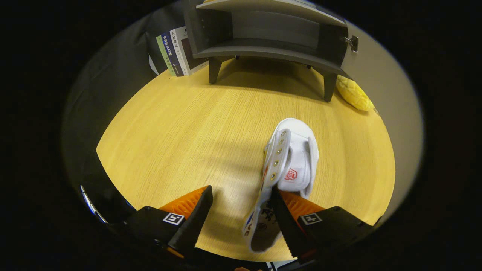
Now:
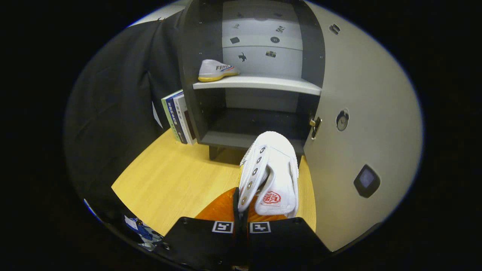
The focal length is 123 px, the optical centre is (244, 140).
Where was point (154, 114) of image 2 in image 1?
[151, 64]
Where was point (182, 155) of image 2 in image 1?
[175, 86]
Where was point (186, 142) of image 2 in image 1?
[182, 74]
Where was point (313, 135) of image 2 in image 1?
[354, 50]
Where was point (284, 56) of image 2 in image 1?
out of view
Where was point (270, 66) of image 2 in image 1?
out of view
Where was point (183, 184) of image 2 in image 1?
[171, 116]
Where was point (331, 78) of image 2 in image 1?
out of view
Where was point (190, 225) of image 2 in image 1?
on the gripper
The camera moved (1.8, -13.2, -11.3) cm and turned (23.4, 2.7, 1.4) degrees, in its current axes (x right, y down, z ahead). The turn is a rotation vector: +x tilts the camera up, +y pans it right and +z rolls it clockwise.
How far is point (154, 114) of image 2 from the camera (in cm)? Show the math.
Match in image 1: (151, 64)
Lens distortion: too large to triangulate
Depth ≈ 81.4 cm
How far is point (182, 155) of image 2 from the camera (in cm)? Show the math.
Match in image 1: (175, 86)
Lens distortion: too large to triangulate
Depth ≈ 49.0 cm
